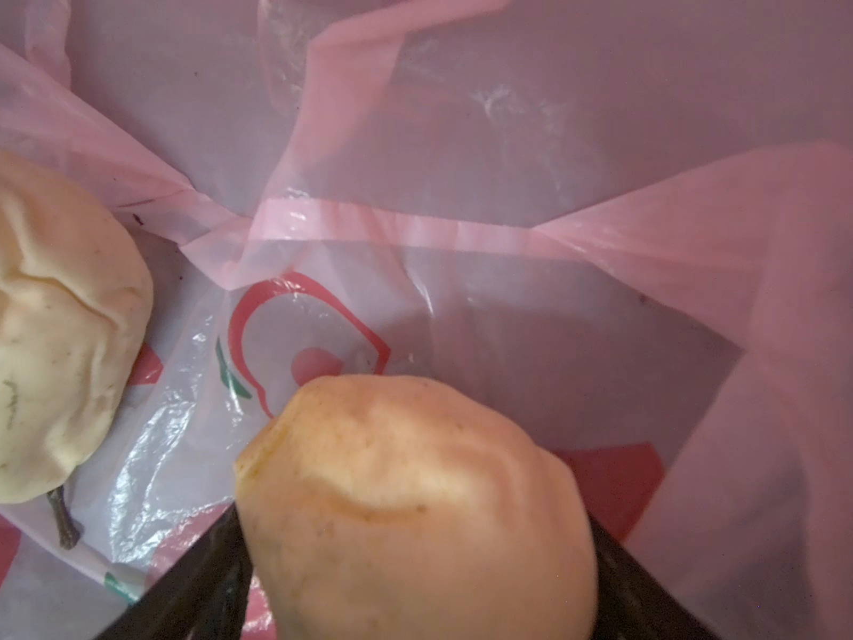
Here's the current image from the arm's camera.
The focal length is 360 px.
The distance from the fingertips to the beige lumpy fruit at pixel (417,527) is 0.034 m.
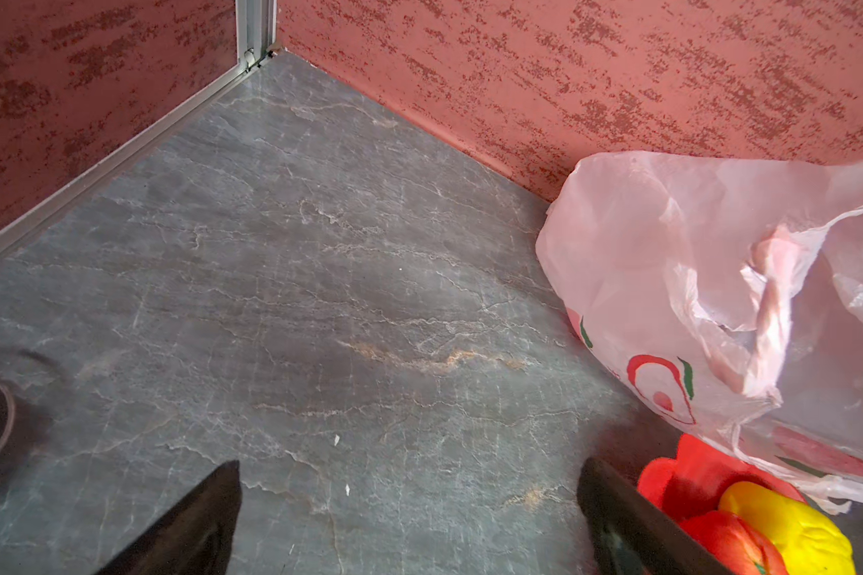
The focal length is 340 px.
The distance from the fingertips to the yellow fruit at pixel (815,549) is 0.347 m.
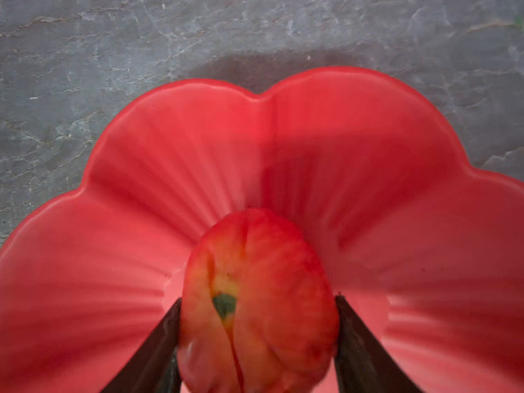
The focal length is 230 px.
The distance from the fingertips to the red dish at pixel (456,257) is 0.097 m.
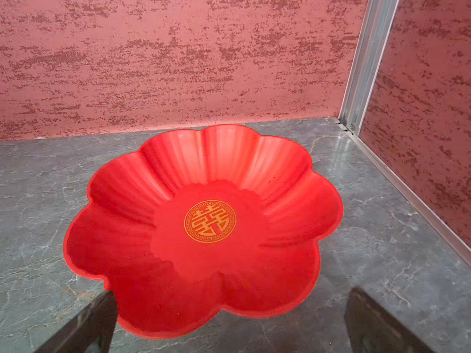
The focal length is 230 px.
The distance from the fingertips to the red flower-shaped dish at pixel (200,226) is 0.172 m.
